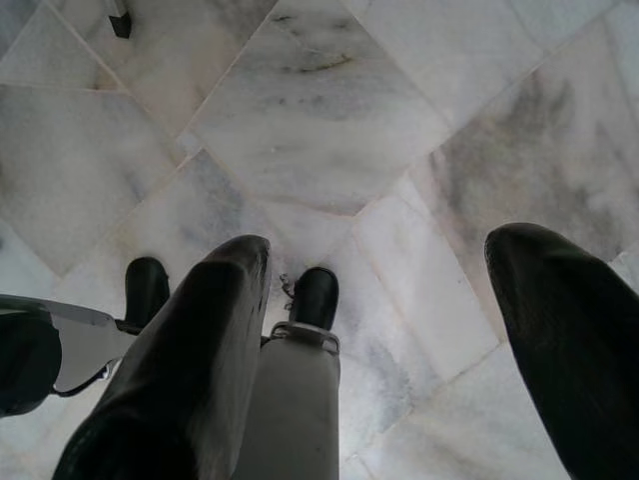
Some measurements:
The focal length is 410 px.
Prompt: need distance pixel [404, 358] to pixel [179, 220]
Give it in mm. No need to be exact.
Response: 422

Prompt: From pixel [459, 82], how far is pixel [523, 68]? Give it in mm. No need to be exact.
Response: 99

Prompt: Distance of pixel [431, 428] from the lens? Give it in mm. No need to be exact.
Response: 645

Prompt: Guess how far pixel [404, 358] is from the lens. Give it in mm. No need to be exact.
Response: 641

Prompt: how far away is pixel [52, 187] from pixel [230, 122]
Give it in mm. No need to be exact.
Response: 313

